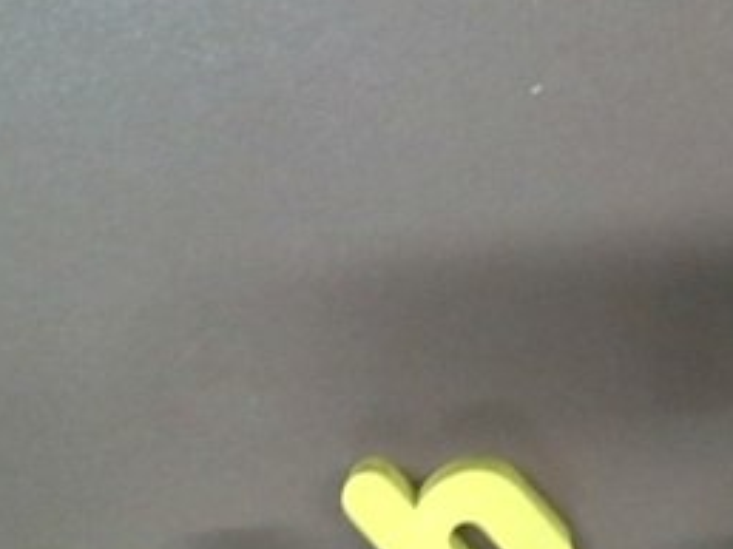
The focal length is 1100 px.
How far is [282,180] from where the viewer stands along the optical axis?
0.175m

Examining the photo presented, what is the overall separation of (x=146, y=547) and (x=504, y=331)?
0.228ft

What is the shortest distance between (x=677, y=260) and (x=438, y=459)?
50mm

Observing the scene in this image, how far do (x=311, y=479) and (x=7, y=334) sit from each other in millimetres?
55

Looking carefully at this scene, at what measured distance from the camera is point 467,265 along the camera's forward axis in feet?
0.569

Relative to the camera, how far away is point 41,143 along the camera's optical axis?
0.180 meters

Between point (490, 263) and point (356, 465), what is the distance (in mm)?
39

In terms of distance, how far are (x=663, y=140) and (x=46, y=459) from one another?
4.43 inches

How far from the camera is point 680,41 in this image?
0.164 metres

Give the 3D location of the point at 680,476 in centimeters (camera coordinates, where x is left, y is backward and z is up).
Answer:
(-5.0, -17.4, -3.2)

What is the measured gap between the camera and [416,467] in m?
0.179

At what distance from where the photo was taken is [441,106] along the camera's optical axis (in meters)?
0.170

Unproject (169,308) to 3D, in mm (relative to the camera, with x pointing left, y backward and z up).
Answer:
(31, -181, -5)

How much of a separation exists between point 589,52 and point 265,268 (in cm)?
6.1

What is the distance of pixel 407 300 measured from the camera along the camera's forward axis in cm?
17.6

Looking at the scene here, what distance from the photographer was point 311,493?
0.183 meters

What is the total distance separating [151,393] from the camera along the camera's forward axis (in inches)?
7.23

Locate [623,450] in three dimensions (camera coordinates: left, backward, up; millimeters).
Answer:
(-41, -174, -28)
